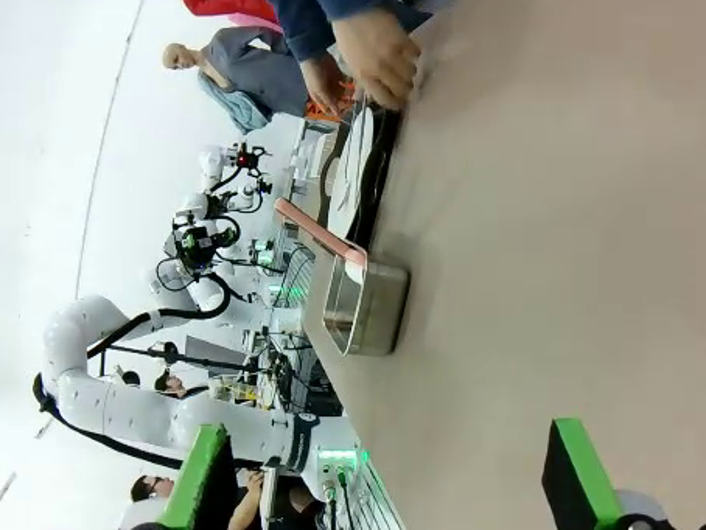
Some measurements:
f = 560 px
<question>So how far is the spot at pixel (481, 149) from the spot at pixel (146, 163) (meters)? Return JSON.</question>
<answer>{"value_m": 4.184}</answer>
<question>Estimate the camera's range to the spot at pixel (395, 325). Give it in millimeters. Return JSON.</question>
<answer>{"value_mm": 644}</answer>
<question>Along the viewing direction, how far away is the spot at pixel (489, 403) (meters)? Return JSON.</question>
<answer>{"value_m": 0.418}</answer>
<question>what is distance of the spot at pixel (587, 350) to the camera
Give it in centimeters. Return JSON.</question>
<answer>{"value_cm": 31.6}</answer>
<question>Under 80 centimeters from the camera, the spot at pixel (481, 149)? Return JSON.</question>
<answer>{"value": true}</answer>
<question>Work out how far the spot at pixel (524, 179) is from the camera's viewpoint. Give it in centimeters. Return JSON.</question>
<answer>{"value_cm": 43.3}</answer>
